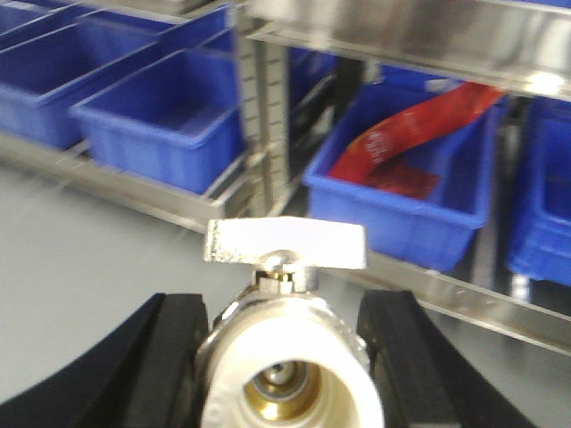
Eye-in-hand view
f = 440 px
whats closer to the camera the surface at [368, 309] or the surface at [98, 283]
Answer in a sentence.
The surface at [368, 309] sits closer.
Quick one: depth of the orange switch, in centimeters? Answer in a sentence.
I can't find the orange switch in this picture.
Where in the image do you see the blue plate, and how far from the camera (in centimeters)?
I can't find the blue plate in this picture.
